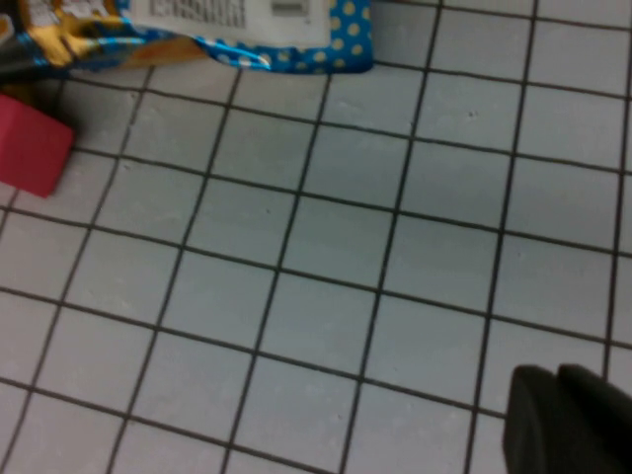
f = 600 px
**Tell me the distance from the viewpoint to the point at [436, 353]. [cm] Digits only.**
25

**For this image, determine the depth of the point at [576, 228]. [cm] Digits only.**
27

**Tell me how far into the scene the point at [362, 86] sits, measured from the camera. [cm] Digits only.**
30

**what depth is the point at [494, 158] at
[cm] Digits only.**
28

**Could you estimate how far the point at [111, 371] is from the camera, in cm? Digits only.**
27

